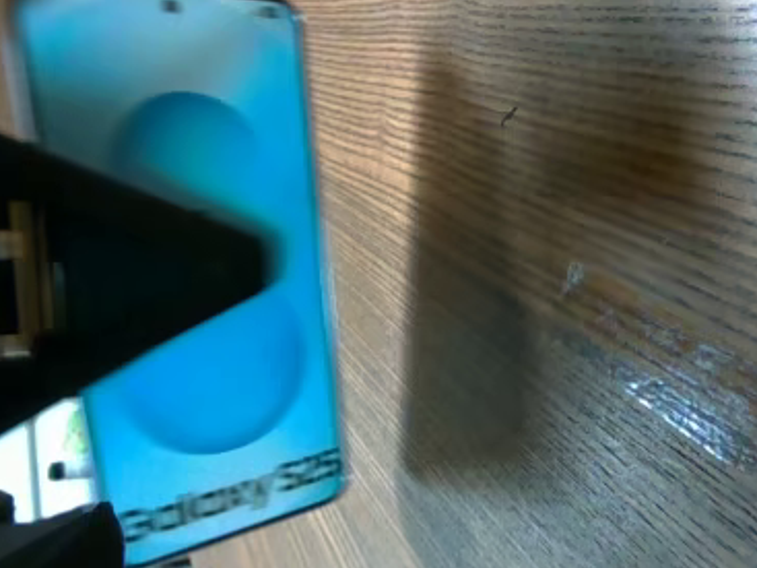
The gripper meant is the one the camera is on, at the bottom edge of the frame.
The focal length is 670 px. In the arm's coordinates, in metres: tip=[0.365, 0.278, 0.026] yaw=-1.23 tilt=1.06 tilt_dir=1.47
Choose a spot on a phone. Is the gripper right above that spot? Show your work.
Phone: pixel (159, 67)
Spot straight below the gripper: (653, 495)
Error right in the image: about -0.093 m
Error up in the image: about 0.087 m
Image right, in the arm's axes = (cos(yaw), sin(yaw)) = (cos(-1.23), sin(-1.23)) = (0.334, -0.942)
Image up, in the arm's axes = (-sin(yaw), cos(yaw)) = (0.942, 0.334)
Move = error right * image right + error up * image up = -0.093 * (0.334, -0.942) + 0.087 * (0.942, 0.334) = (0.051, 0.117) m
Target = tip + move = (0.365, 0.278) + (0.051, 0.117) = (0.416, 0.395) m
Distance to move = sqrt(0.051^2 + 0.117^2) = 0.128 m
Lined up (within 0.02 m)? 0.128 >= 0.02, so no
